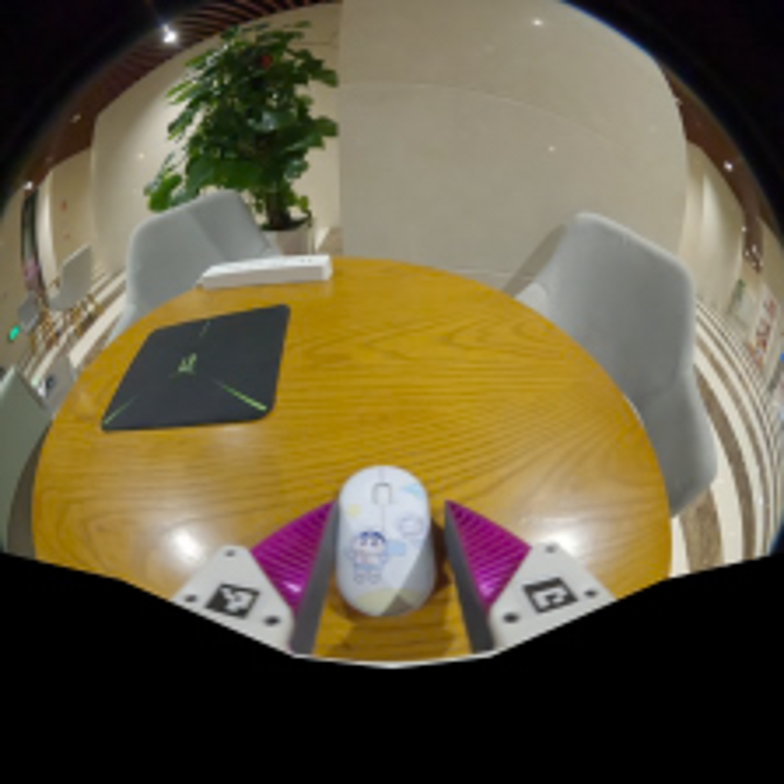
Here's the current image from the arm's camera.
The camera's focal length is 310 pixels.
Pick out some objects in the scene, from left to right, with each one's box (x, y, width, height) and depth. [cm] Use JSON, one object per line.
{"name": "black mouse pad", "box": [102, 304, 188, 126], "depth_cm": 30.0}
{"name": "gray chair", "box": [108, 189, 168, 151], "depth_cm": 77.6}
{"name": "white box", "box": [200, 256, 132, 34], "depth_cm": 43.5}

